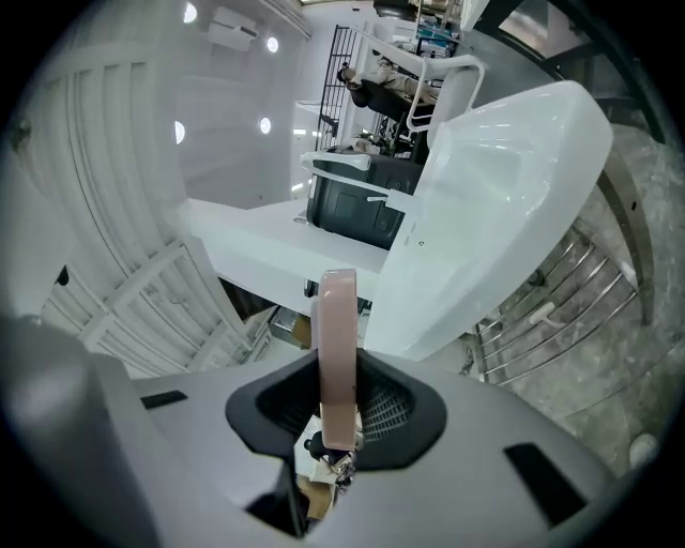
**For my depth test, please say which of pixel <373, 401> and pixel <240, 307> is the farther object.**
Farther: pixel <240, 307>

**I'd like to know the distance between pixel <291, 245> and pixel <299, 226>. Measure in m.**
The distance is about 0.22 meters.

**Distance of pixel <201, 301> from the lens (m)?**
I'd say 2.00 meters.

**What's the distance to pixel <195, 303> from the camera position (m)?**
1.89 meters.

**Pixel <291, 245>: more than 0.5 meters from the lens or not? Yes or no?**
yes

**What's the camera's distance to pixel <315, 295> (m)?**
It's about 1.63 meters away.

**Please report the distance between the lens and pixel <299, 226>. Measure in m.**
Pixel <299, 226> sits about 1.01 meters away.

